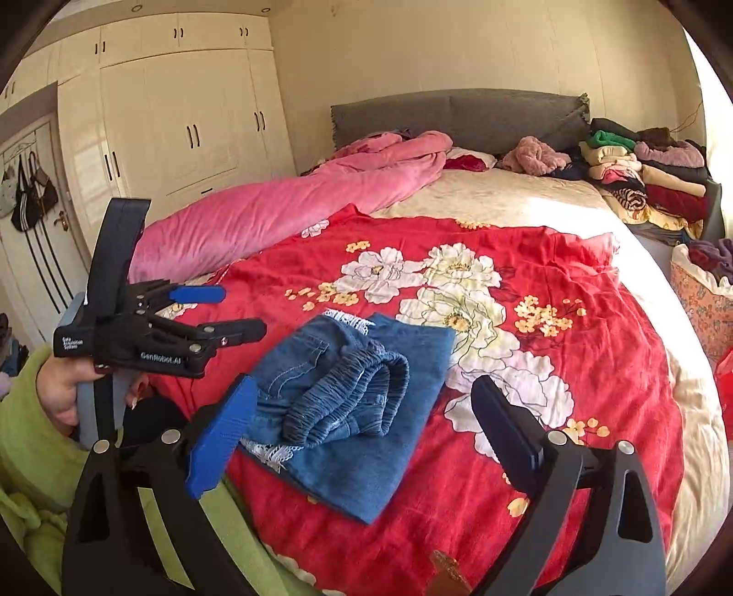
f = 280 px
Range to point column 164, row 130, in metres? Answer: 1.547 metres.
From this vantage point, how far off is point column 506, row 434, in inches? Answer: 3.0 inches.
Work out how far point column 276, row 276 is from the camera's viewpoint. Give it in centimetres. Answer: 55.1 centimetres.
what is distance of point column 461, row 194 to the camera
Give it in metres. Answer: 1.014 metres.
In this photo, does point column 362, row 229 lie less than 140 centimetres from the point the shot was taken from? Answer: Yes.
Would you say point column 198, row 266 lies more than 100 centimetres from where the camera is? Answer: No.
